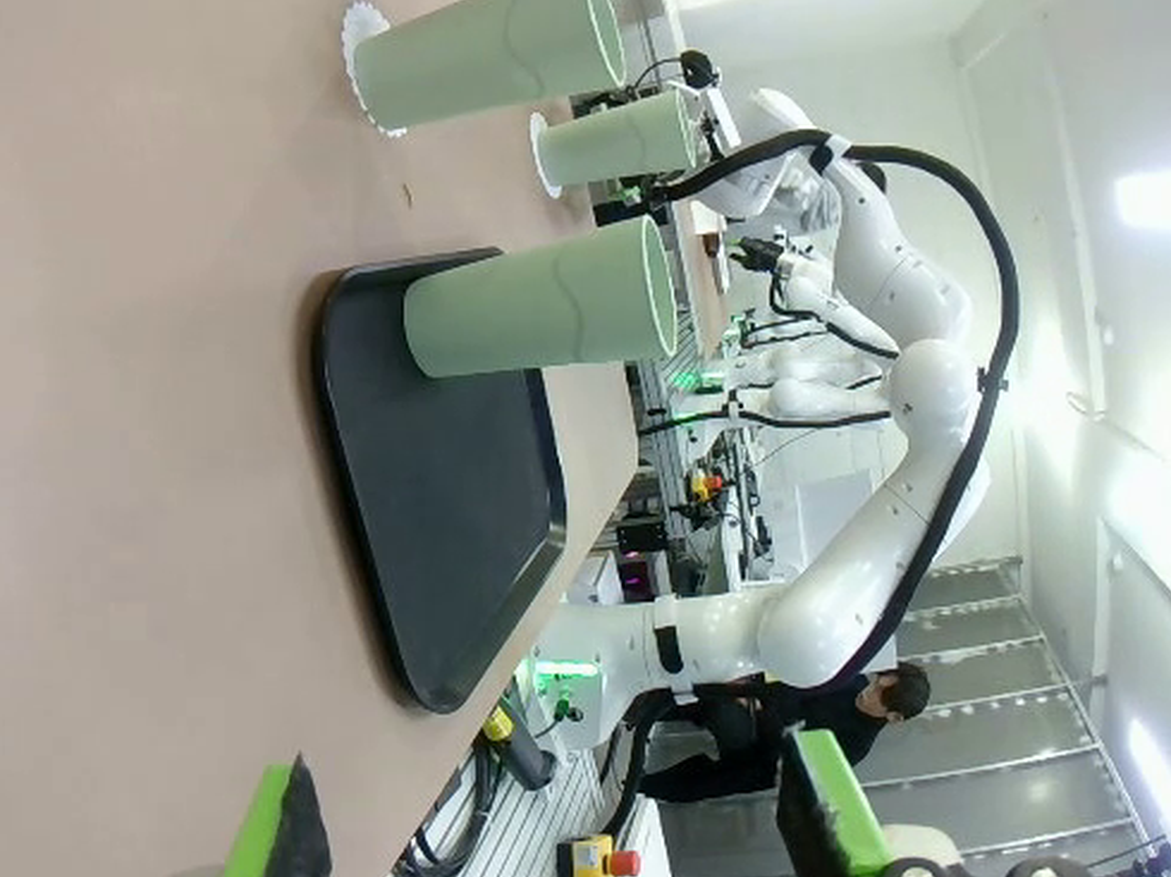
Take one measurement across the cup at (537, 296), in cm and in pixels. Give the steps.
True span: about 6.8 cm
Endpoints: (532, 249), (545, 363)
Span in pixels = sqrt((545 - 532)^2 + (363 - 249)^2) = 115 px
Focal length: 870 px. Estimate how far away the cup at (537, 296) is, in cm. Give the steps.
Depth = focal length * true span / span in pixels = 870 * 6.8 / 115 = 51.4 cm
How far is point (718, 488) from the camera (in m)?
2.676
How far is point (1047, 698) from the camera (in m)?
4.101
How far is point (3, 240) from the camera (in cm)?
24.3
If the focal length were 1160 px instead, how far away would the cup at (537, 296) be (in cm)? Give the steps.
Depth = focal length * true span / span in pixels = 1160 * 6.8 / 115 = 68.6 cm
